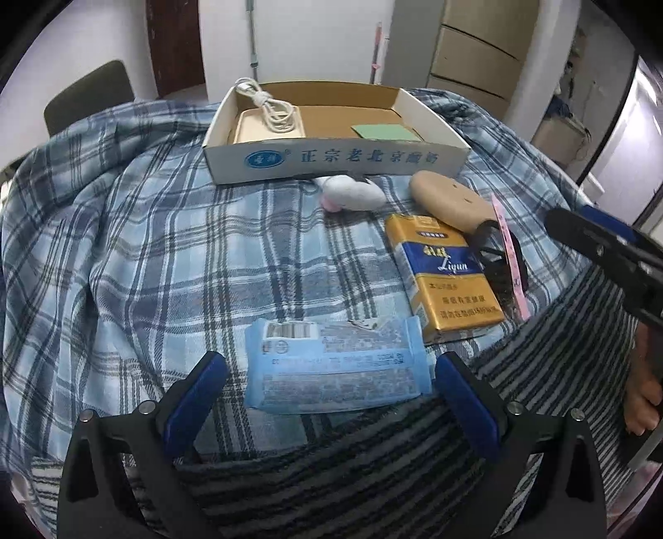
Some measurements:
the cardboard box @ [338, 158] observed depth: 0.191 m
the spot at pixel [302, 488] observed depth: 0.067 m
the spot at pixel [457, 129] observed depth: 0.293 m
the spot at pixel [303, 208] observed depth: 0.179 m
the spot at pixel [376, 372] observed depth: 0.100 m
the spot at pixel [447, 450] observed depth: 0.083 m
